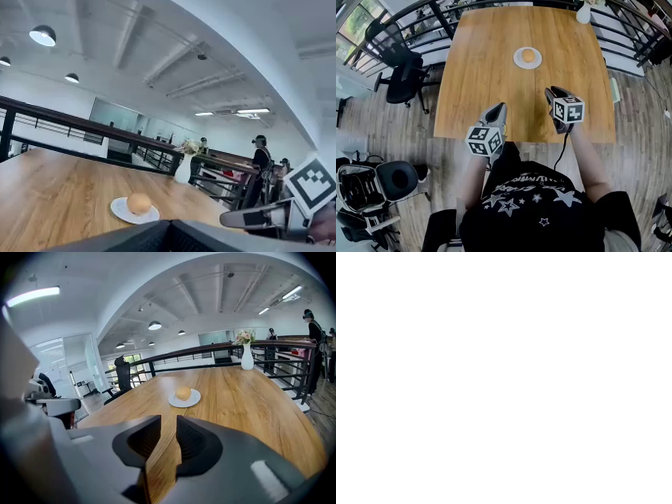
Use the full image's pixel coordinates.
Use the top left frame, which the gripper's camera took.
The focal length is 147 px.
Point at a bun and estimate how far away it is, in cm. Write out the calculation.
Location: (138, 203)
Edge pixels: (127, 204), (152, 204)
Size in the image = 152 - 127 = 25 px
Actual size ~ 7.1 cm
Depth = focal length * actual size / size in the image = 147 * 7.1 / 25 = 41.7 cm
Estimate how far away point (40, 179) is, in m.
0.41
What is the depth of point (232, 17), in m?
1.32
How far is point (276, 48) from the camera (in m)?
1.78
